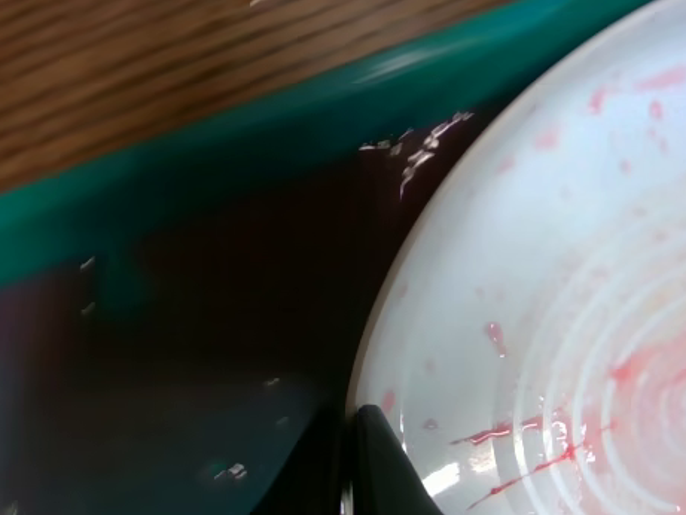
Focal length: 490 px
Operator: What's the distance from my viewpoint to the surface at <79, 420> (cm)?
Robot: 11 cm
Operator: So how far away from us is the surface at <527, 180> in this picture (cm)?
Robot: 10 cm
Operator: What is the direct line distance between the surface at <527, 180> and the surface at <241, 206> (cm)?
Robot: 6 cm
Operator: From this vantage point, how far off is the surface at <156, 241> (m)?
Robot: 0.10 m
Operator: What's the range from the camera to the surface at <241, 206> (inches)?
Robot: 4 in
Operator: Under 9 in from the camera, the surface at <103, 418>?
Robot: Yes
